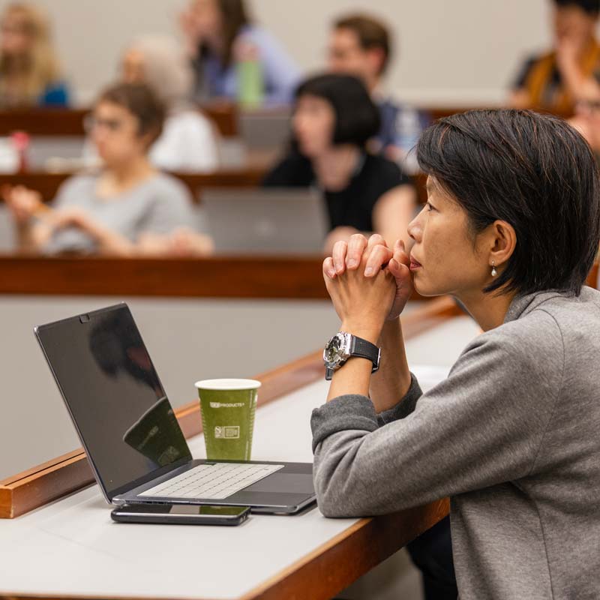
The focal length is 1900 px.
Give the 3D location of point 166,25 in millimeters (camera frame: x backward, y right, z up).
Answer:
(-13416, -944, 1937)

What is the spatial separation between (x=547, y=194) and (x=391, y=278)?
0.28 metres

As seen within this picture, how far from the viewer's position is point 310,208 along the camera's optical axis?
5.05m

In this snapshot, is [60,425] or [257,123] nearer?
[60,425]

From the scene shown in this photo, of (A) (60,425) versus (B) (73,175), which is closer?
(A) (60,425)

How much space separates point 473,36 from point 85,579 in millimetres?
10898

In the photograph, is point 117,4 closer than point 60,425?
No

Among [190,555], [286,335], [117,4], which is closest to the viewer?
[190,555]

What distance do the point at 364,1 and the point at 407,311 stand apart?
826cm

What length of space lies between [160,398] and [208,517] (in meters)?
0.40

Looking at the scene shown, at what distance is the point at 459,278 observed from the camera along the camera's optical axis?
6.85 feet

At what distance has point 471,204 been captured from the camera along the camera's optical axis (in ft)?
6.64

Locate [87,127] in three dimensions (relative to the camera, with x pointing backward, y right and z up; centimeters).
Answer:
(-900, -101, 81)

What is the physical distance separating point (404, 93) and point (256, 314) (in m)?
8.15

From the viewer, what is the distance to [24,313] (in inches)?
183

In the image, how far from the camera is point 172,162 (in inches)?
324

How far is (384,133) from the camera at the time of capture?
760 cm

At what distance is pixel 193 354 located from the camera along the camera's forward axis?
4.16 meters

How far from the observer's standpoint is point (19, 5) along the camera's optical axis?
1068 centimetres

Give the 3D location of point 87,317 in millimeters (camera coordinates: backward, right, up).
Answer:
(-2140, -239, -20)

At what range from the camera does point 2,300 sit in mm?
4797

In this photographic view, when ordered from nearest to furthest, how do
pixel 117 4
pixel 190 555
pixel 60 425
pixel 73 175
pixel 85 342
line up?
1. pixel 190 555
2. pixel 85 342
3. pixel 60 425
4. pixel 73 175
5. pixel 117 4

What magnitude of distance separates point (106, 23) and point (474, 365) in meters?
12.1
